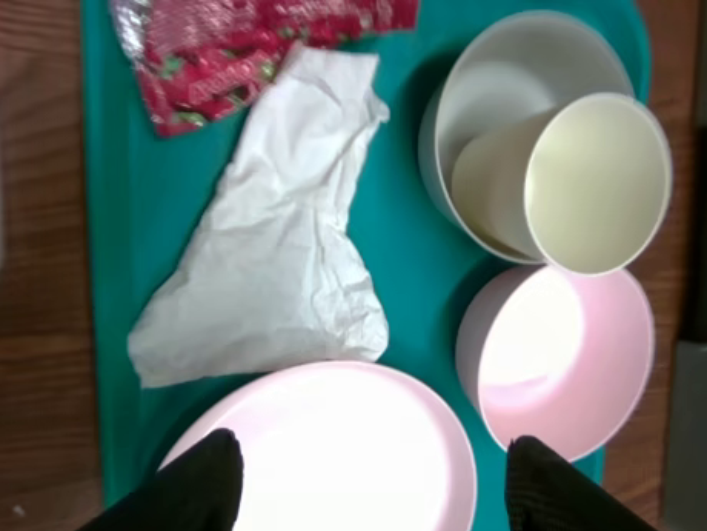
<question>Please report the distance between the lens and the teal tray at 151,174. Give it in m. No need to be exact. Tell me briefly.</question>
<answer>About 0.23 meters.</answer>
<question>fingertips to the cup at 564,176, forward component along the tool axis only? Give it in m. No need to be exact. Tell me briefly.</question>
<answer>0.14 meters along the approach axis.</answer>
<question>Is the gripper to the left of the teal tray in the image? True or false?</question>
<answer>false</answer>
<question>Which way should the end effector shift to line up with the cup at 564,176, left or right? Tell me briefly.</question>
<answer>The answer is right.</answer>
<question>The teal tray: does the gripper go up or down in its camera picture to point straight at it? Tell me briefly.</question>
<answer>Up, in the camera frame.</answer>
